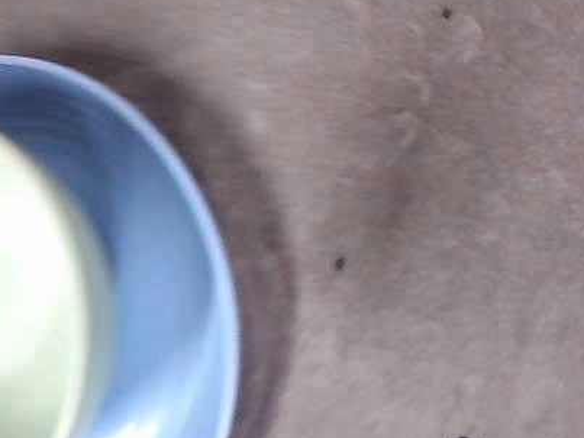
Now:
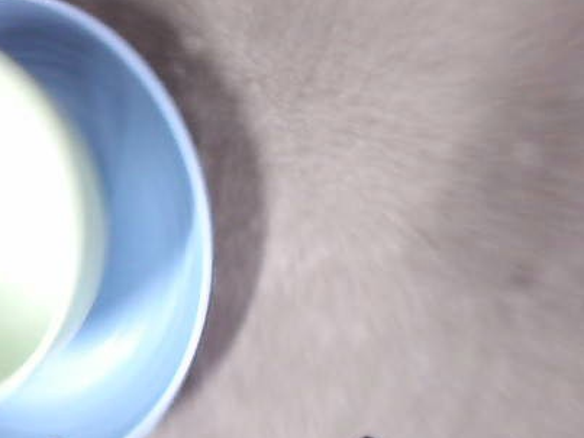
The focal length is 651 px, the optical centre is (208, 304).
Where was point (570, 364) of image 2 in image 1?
[321, 319]
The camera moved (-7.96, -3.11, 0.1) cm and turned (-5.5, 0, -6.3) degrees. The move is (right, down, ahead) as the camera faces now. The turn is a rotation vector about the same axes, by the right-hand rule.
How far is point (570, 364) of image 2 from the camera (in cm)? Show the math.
Same point in image 1: (321, 319)
Lens distortion: small
Corrected for the turn = (321, 319) rotated by (5.5, 0, 6.3) degrees = (322, 269)
Shift in x = 322 - 570 = -248 px
Pixels from centre = 322 - 208 = 114 px
Depth = (focal length · move right - pixels from centre · move ahead) / shift = (651 · (-7.96) - 114 · 0.1) / (-248) = (-5181.96 - 11.4) / (-248) = -5193.36 / (-248) = 20.9 cm
